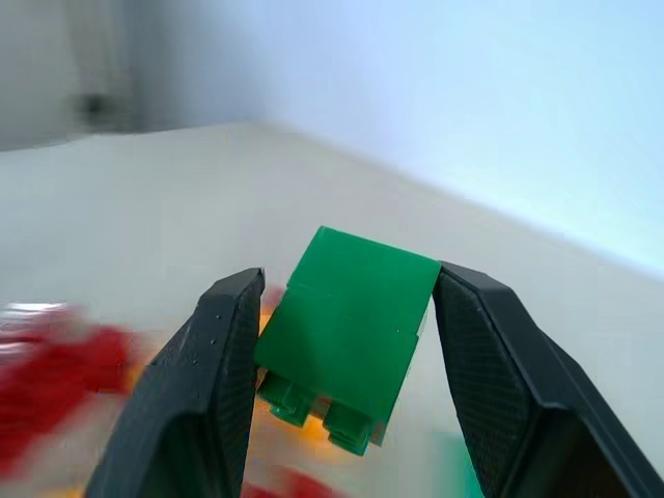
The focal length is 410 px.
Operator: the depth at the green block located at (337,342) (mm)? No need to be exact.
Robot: around 88 millimetres
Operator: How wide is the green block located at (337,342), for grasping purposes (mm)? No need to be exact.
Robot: around 32 millimetres
